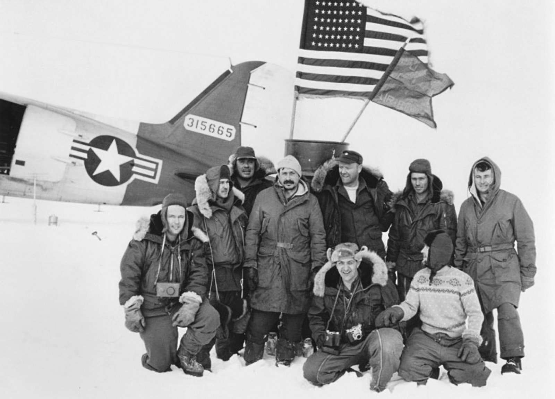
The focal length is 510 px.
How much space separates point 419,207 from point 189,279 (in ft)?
6.22

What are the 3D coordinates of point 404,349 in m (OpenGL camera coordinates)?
(0.88, -1.04, -3.58)

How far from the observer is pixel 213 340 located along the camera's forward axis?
12.9 feet

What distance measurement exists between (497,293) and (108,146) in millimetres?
6405

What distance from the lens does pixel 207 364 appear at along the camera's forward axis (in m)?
3.89

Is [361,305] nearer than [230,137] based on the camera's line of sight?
Yes

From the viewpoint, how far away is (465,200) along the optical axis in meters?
4.02

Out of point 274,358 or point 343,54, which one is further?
point 343,54

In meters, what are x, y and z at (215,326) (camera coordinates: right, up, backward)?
(-0.45, -0.93, -3.75)

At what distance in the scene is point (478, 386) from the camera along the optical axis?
338 cm

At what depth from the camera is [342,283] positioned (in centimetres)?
368

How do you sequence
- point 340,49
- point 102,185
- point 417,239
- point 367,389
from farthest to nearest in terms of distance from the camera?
point 102,185 > point 340,49 > point 417,239 > point 367,389

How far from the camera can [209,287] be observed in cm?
401

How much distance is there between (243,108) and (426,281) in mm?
5809

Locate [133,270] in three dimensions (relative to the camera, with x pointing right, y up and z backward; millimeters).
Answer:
(-1017, -503, -3627)

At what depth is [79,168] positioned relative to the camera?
815 centimetres

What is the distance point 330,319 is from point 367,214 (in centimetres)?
99

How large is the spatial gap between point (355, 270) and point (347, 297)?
0.67 ft

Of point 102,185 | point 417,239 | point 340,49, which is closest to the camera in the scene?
point 417,239

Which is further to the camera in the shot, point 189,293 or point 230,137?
point 230,137

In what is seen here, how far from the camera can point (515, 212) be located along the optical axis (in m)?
3.80

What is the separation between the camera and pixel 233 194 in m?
4.16

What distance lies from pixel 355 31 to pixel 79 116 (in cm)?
491
